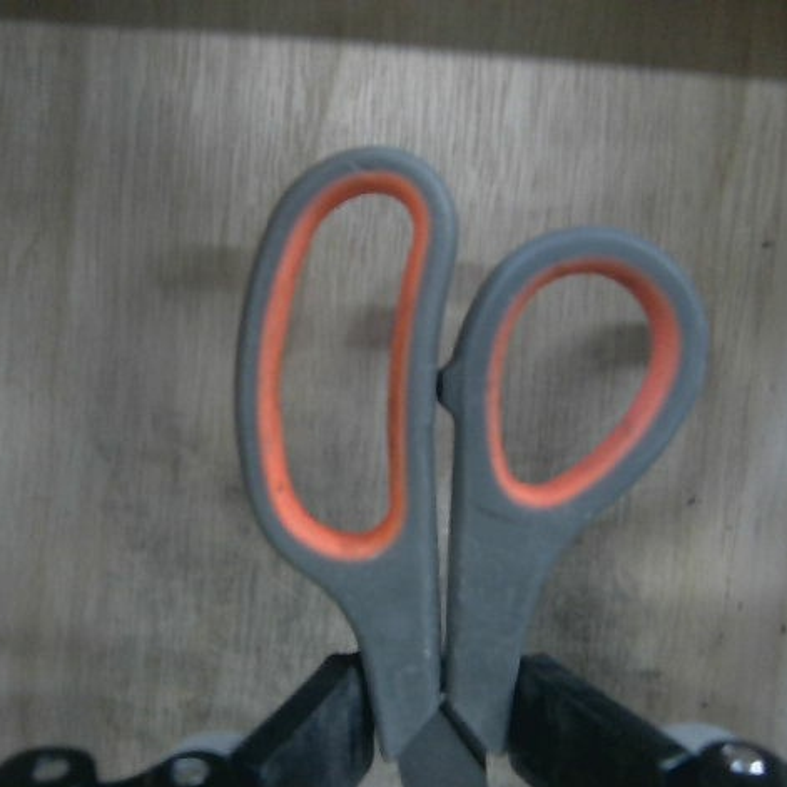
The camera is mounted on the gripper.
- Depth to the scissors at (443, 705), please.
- 0.130 m
